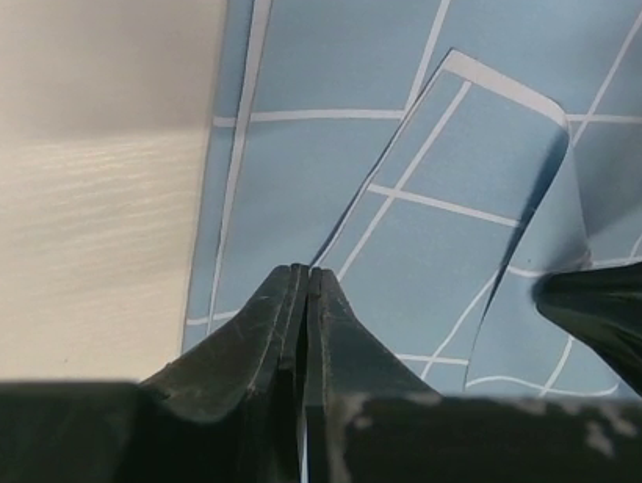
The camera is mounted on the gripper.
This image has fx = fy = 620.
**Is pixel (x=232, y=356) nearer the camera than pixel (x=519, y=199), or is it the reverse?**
pixel (x=232, y=356)

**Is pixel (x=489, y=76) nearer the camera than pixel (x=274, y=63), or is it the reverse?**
pixel (x=274, y=63)

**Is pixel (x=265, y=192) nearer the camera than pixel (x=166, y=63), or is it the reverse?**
pixel (x=166, y=63)

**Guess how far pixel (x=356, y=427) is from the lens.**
0.035 m

